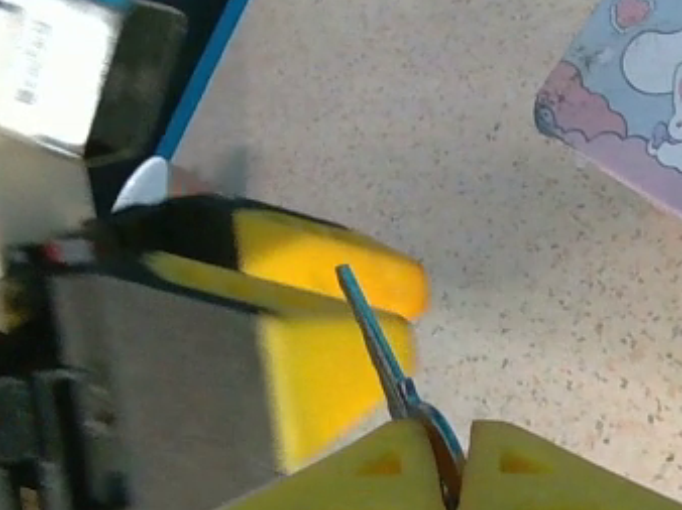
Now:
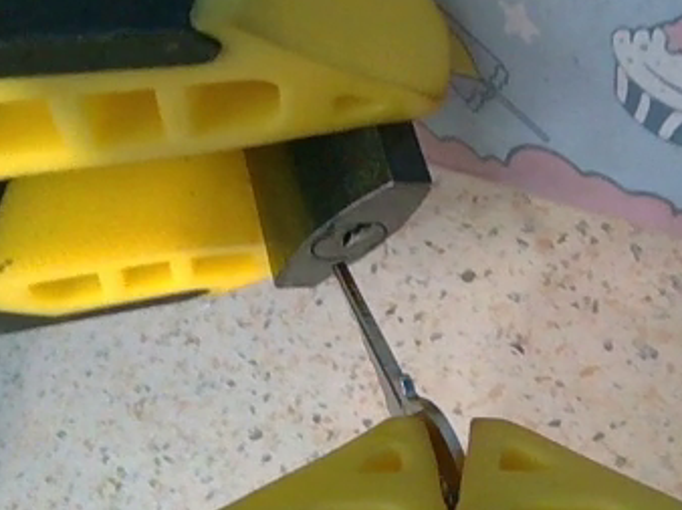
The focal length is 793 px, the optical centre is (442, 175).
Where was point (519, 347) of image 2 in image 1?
out of view
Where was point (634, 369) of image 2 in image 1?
out of view
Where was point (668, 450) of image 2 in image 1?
out of view
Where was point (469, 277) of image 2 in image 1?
out of view
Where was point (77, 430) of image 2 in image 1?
out of view
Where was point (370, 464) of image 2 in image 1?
on the gripper
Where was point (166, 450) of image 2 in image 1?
out of view
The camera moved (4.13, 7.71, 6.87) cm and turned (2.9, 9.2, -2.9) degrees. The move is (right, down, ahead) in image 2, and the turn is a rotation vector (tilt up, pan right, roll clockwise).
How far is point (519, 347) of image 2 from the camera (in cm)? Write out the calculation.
Same point in image 1: out of view, so can't triangulate
Depth by eye ~ 17.2 cm
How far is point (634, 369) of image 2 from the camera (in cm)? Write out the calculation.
Same point in image 1: out of view, so can't triangulate
Depth by eye ~ 15.4 cm
